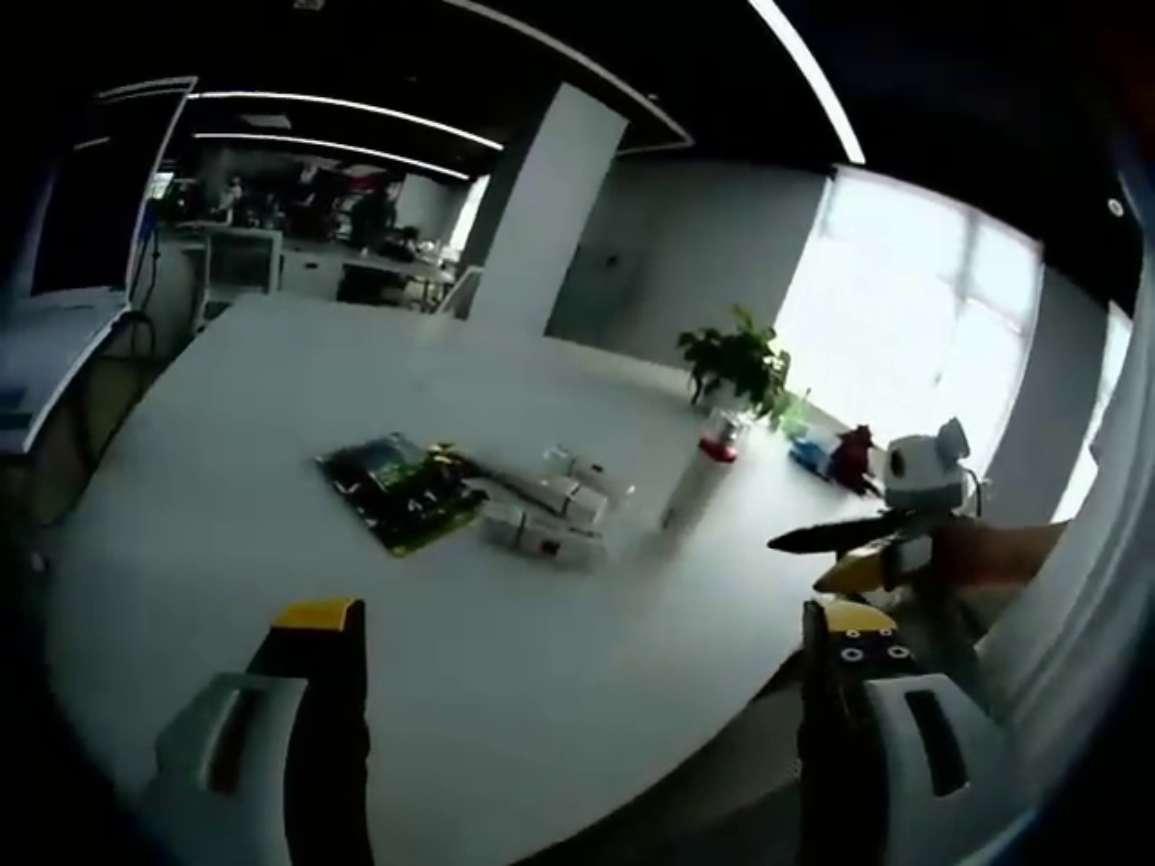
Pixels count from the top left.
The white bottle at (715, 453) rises 158 millimetres from the table.
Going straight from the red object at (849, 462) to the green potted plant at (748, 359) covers 492 millimetres.
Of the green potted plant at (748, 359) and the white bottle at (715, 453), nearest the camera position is the white bottle.
